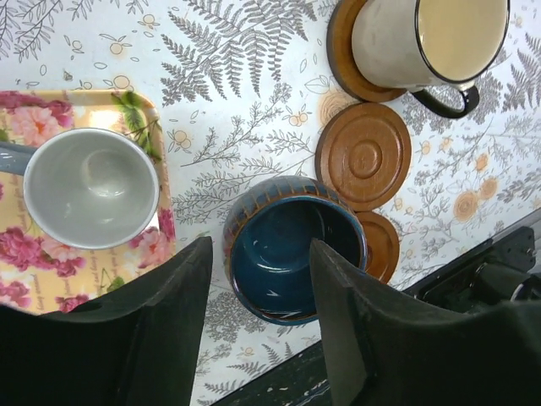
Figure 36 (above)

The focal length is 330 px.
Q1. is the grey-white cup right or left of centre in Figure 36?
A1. left

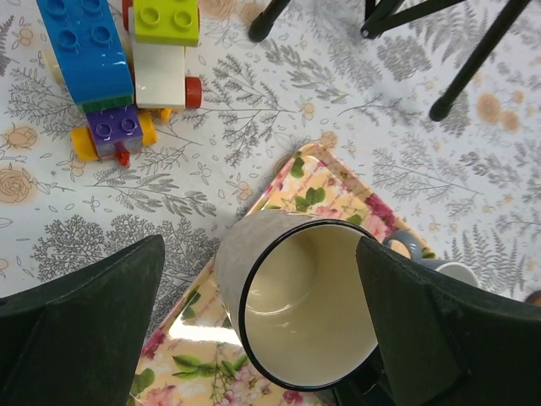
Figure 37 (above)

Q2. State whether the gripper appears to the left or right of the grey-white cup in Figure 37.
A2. left

